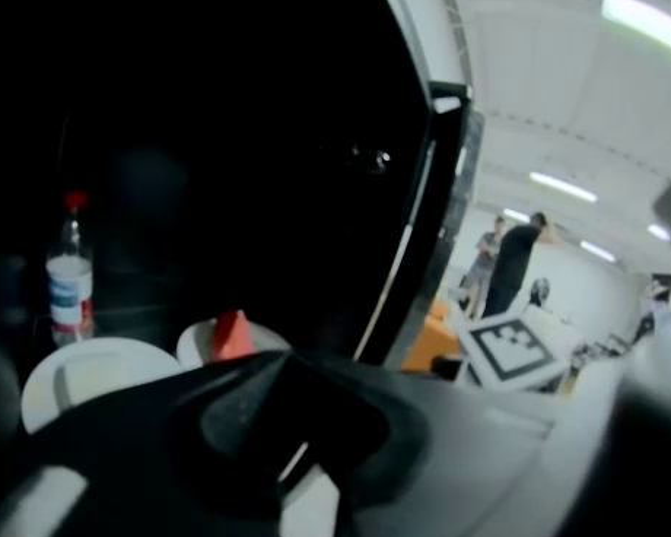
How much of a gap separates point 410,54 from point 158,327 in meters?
0.512

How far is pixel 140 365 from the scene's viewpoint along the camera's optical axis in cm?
15.8

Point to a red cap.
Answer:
(76, 202)

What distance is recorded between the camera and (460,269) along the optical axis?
9.335ft

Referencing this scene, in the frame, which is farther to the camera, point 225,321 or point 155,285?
point 155,285

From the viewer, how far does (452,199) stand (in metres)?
0.222

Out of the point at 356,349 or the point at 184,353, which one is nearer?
the point at 184,353

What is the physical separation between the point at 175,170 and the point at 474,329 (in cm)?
41.1

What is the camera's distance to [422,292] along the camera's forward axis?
24.5 centimetres

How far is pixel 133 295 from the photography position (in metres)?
0.264

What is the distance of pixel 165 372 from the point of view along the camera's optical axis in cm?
16.8

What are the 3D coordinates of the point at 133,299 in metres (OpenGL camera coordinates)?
(-0.323, -0.062, -0.266)

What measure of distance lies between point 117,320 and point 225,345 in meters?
0.228

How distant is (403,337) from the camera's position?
260 millimetres

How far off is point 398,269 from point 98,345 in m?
0.339

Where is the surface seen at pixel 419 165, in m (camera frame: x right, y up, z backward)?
(0.095, 0.109, -0.225)

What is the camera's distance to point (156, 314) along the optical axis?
0.309 meters
